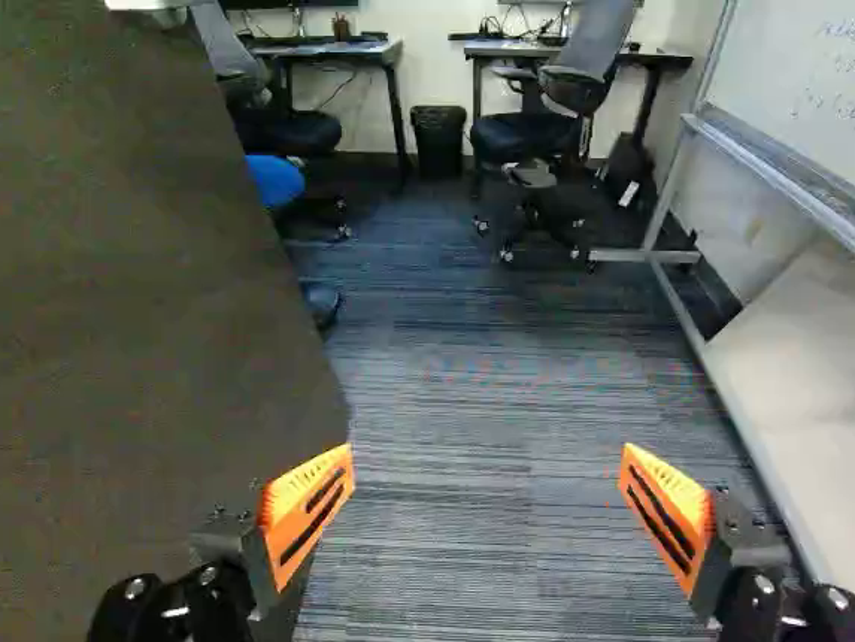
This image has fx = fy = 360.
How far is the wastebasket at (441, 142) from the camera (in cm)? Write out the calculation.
Actual size ≈ 30.5 cm
Endpoints: (417, 142), (461, 142)
Apparent size = 461 - 417 = 44 px
Depth = focal length · actual size / apparent size = 360 · 30.5 / 44 = 249.5 cm
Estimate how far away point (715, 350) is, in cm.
131.0
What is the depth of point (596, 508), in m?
0.985
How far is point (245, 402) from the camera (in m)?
0.630
